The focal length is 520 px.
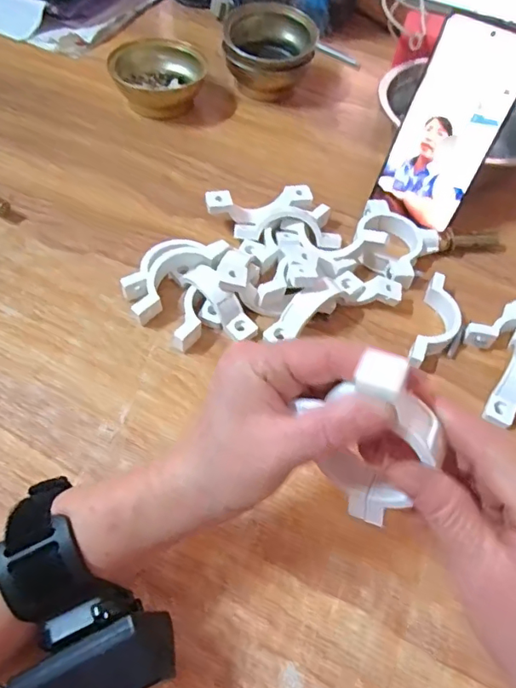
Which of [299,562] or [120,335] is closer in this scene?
[299,562]

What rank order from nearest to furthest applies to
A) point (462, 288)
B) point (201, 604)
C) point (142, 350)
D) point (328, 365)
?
point (328, 365) < point (201, 604) < point (142, 350) < point (462, 288)

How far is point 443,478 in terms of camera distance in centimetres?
19.6

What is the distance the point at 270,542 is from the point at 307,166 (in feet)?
1.207

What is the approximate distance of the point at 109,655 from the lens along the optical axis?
22.4 centimetres

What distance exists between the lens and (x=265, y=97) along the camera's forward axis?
0.579 meters

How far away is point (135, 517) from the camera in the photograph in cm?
22.9

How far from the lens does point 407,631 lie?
28.2 centimetres

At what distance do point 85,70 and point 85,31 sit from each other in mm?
51

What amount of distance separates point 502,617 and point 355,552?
0.124 meters

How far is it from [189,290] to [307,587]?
215 mm

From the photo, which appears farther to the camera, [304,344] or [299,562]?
[299,562]

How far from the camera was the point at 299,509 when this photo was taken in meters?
0.318

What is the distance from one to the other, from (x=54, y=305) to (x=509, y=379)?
0.333 m

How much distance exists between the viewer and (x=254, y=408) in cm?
21.7

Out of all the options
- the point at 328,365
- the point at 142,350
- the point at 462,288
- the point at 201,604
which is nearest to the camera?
the point at 328,365

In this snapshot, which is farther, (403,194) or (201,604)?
(403,194)

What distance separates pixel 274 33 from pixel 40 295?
0.395 meters

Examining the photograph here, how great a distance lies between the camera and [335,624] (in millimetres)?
283

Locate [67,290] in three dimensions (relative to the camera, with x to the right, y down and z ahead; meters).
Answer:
(-0.147, -0.041, 0.403)

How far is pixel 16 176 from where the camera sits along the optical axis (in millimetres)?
478

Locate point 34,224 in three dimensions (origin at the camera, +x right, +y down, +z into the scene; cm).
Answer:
(-18.9, -10.1, 44.0)

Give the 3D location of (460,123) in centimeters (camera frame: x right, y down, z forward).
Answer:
(16.3, -17.7, 41.9)
